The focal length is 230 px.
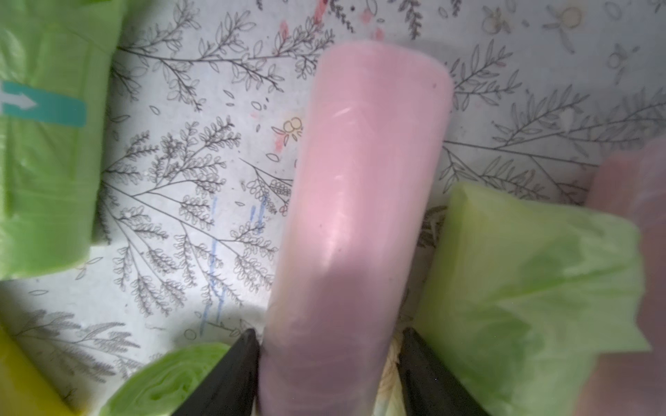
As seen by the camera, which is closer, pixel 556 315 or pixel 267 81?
pixel 556 315

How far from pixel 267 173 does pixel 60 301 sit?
13.2 cm

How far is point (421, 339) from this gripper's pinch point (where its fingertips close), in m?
0.035

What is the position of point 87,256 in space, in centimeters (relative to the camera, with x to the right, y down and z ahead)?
(-11.7, 2.2, 11.3)

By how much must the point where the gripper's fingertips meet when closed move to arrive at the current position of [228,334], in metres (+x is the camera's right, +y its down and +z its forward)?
(-0.055, 0.012, 0.029)

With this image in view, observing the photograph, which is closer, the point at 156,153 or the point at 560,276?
the point at 560,276

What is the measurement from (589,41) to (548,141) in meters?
0.042

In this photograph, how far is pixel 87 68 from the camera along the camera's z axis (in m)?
0.091

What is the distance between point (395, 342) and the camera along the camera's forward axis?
116mm

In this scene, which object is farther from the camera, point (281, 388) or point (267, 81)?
point (267, 81)

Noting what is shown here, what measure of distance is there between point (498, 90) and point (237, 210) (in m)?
0.135

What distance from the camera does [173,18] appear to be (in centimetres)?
10.9

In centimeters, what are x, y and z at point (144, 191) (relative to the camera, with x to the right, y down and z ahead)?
(-9.4, -0.8, 11.8)

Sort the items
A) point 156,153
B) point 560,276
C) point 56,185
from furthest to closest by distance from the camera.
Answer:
1. point 156,153
2. point 56,185
3. point 560,276

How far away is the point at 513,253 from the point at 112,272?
0.590 ft

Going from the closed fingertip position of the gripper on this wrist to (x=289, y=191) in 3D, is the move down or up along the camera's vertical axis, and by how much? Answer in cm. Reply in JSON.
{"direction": "up", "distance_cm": 5.8}

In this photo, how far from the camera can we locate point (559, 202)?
111mm

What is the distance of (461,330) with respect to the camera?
0.255 feet

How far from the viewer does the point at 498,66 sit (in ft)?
0.346

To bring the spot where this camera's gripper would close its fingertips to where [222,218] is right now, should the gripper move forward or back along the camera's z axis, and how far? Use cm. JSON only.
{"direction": "forward", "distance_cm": 2.3}

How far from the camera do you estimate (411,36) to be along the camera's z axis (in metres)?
0.106

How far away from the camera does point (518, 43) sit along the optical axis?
10.4 centimetres

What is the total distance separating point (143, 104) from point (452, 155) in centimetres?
15.1

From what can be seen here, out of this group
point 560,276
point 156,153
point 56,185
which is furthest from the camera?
point 156,153

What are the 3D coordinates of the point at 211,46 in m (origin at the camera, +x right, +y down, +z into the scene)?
(-0.056, -0.071, 0.109)

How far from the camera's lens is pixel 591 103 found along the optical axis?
0.106 metres

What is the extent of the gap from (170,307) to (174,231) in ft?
0.128
